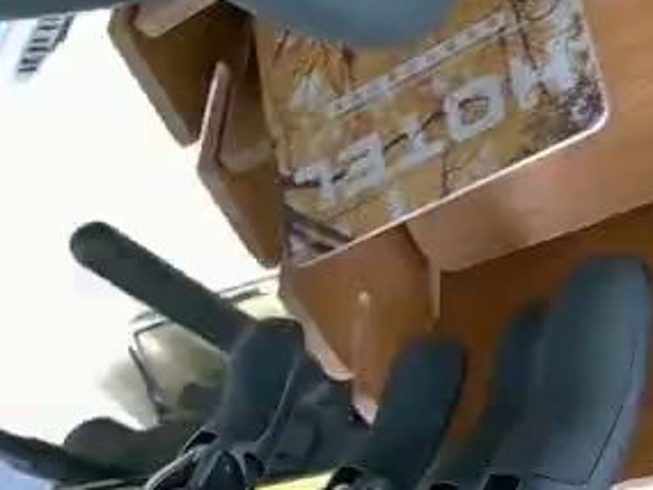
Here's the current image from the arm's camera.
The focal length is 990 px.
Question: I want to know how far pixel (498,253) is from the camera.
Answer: 223 millimeters

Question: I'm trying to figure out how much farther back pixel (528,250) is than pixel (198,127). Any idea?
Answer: 47 millimeters

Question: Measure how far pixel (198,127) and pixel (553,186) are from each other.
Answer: 78 millimeters

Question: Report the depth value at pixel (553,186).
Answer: 208 millimeters

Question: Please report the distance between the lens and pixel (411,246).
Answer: 227 millimeters

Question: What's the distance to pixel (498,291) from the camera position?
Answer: 218 millimeters

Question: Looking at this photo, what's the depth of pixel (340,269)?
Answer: 197 millimeters

